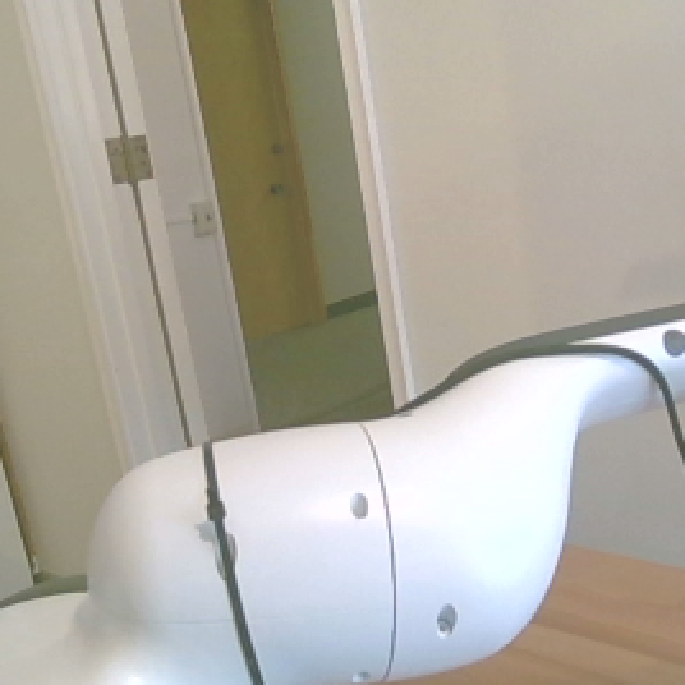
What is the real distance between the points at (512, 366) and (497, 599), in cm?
11.5
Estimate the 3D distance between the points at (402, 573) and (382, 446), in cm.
5.1
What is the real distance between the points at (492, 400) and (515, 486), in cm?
4.8
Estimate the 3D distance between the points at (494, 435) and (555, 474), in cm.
3.0
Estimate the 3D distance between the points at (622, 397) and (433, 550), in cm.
16.6
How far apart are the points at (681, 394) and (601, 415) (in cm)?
5.1
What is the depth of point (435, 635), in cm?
38.4
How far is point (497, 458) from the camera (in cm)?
40.8
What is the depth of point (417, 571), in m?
0.376
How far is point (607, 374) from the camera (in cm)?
48.3
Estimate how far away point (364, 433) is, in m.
0.423
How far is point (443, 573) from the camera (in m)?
0.379
